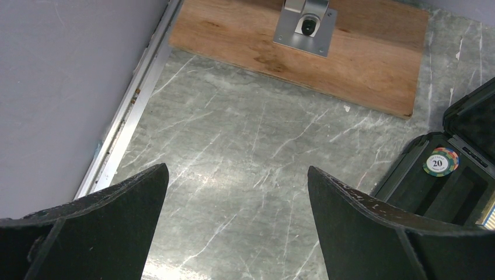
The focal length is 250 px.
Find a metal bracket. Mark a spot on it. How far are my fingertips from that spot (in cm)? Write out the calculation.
Where the fingertips would meet: pixel (236, 171), depth ≈ 14.9 cm
Metal bracket: pixel (306, 20), depth ≈ 40.3 cm
Forward = object depth - fingertip depth = 40.3 - 14.9 = 25.4 cm
Right of the fingertips ≈ 10.2 cm
Down from the fingertips ≈ -21.2 cm
Distance = √(forward² + right² + down²) = √(25.4² + 10.2² + (-21.2)²) = 34.6 cm
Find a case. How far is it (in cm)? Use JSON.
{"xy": [452, 198], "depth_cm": 37.4}
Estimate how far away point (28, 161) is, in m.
0.31
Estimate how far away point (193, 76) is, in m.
0.43
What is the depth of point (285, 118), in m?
0.43
